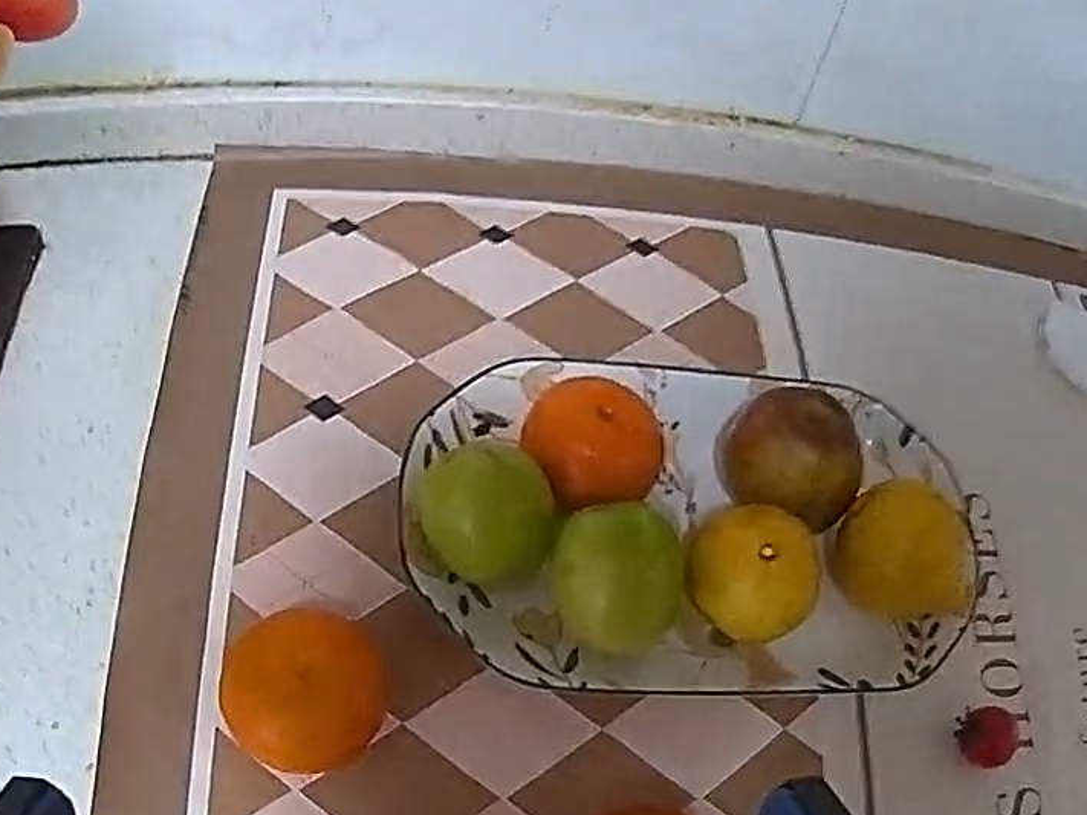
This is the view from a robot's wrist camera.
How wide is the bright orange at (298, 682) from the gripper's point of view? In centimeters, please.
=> 6.2 centimeters
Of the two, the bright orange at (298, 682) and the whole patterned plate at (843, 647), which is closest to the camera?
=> the bright orange
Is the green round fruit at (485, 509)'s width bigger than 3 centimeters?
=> yes
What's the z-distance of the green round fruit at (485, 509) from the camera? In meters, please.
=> 0.356 meters
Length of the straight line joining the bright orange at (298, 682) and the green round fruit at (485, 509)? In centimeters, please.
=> 9.6 centimeters
